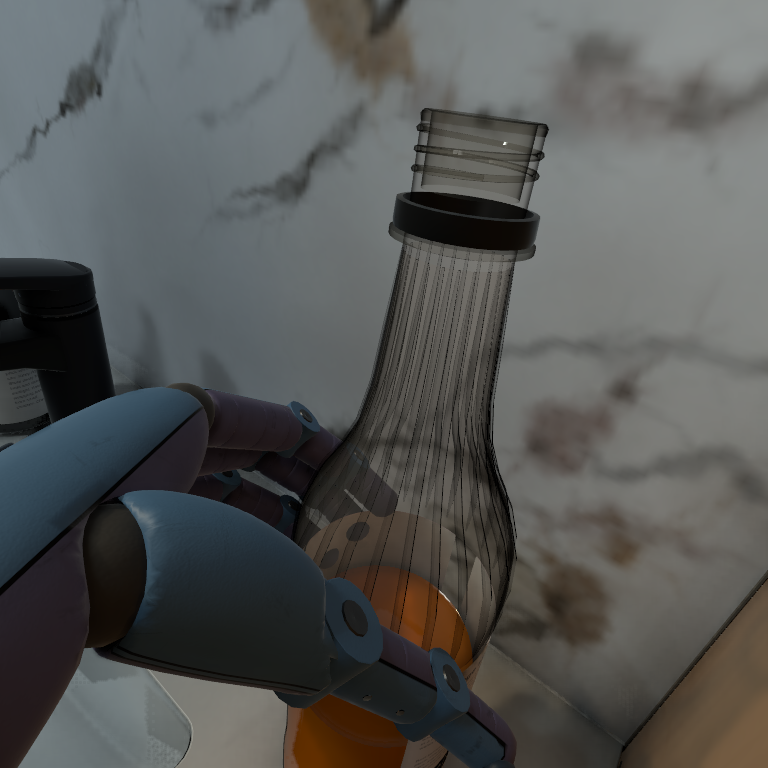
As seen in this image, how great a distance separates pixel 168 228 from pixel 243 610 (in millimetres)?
353

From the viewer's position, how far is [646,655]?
9.44 inches

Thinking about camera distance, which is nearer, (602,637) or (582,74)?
(582,74)

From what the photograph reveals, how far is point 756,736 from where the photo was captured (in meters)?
0.141

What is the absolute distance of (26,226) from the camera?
1.764ft

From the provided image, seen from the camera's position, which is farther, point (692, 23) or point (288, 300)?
point (288, 300)

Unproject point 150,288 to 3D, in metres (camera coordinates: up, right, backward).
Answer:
(0.083, -0.202, -0.416)

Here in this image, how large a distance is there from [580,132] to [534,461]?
0.479 ft

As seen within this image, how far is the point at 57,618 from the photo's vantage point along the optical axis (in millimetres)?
63

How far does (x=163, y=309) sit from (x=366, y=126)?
0.868ft

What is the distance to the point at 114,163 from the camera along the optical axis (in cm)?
38.1

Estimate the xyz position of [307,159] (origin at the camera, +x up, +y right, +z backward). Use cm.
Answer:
(12.2, -4.2, -26.1)

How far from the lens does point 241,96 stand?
0.275 meters

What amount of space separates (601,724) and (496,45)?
0.347m

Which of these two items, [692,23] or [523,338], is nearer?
[692,23]

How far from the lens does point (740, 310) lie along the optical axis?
0.168 metres

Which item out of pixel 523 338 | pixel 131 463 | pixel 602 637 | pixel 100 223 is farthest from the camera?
pixel 100 223

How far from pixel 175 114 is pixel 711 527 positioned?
14.95 inches

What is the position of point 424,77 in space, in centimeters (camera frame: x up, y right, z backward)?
(13.2, 1.7, -20.7)

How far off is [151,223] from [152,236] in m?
0.010

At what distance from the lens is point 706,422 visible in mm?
187

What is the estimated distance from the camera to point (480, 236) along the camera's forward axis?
9.7 centimetres

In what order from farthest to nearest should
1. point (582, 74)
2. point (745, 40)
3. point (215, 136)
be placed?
point (215, 136) > point (582, 74) > point (745, 40)
